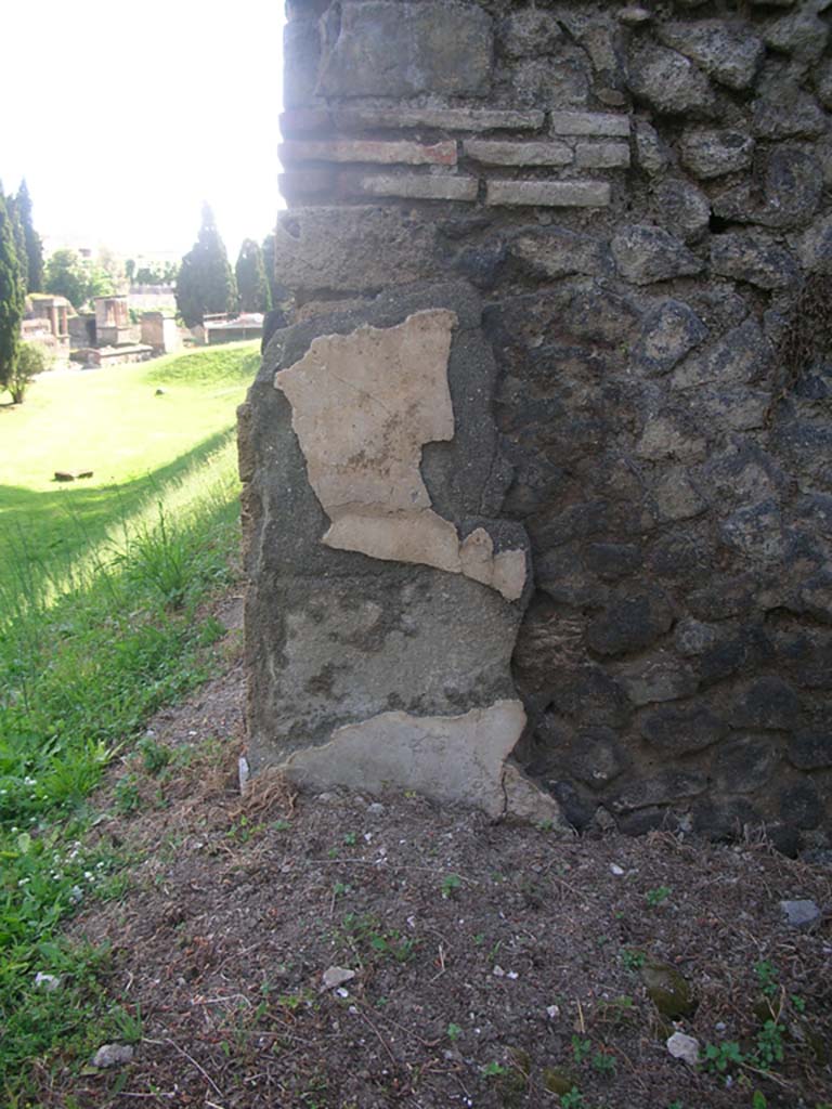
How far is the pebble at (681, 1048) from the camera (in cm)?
170.8
